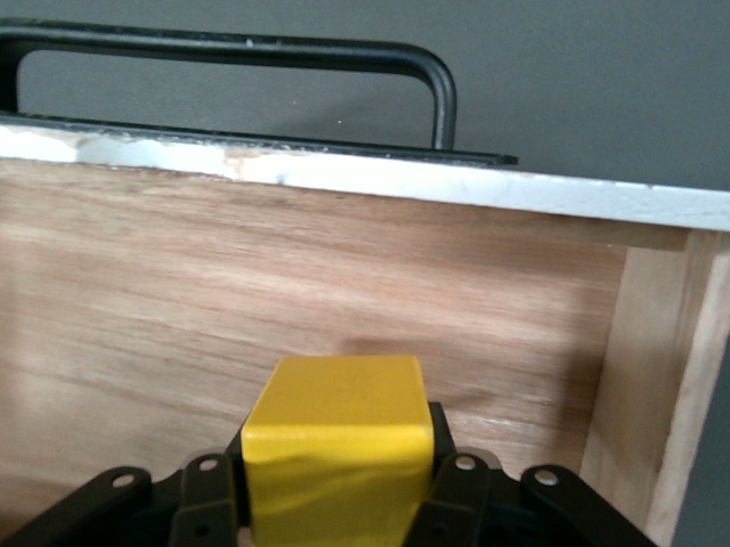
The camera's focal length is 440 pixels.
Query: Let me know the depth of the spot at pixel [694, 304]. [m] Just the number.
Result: 0.129
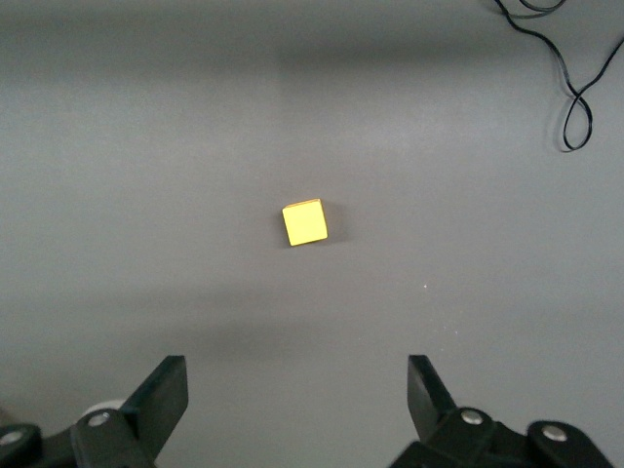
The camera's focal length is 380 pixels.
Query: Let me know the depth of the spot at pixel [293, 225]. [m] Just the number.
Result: 0.488
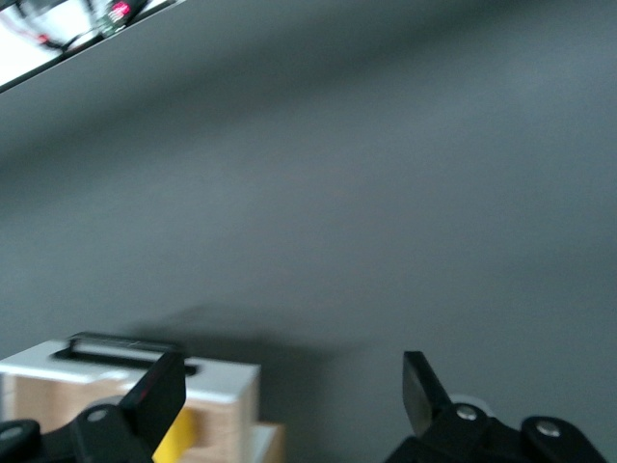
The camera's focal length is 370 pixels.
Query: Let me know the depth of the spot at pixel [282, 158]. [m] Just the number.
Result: 0.549
